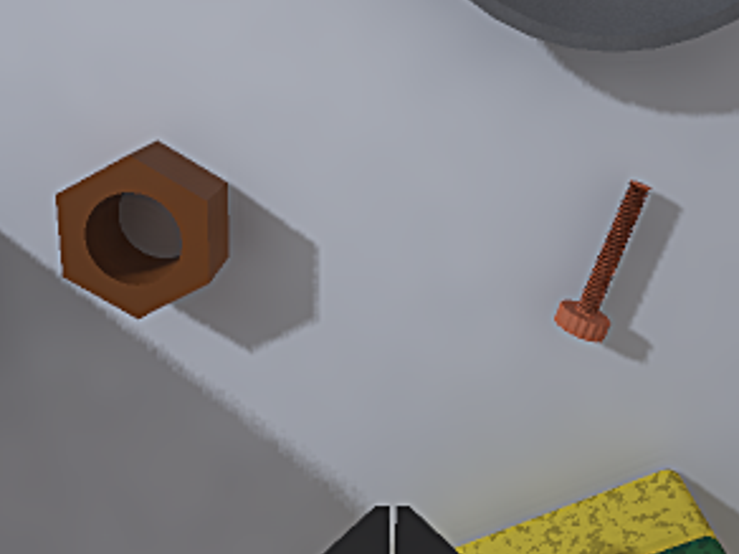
distance from the nut at x=110, y=249 to the bolt at x=585, y=307 (centimeters)? Answer in JSON. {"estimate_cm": 10.9}
Which of the point at x=46, y=418 and the bolt at x=585, y=307 is at the greater distance from the camera? Answer in JSON. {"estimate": "point at x=46, y=418"}
In this picture, how far from the camera is the point at x=671, y=236 (centimeters)? Answer in JSON. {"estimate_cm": 15.5}
What is the distance between the camera and the nut at x=110, y=249 (centimeters)? Answer in JSON. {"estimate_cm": 15.4}
what is distance of the point at x=611, y=416 to the camera
I need it in centimeters. Answer in JSON. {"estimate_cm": 17.3}
How far does the camera sit from the point at x=530, y=317 (centimeters)? Answer in JSON. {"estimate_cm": 16.4}
Say the depth of the point at x=24, y=145. I need it in centimeters. Answer in JSON. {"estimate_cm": 15.5}
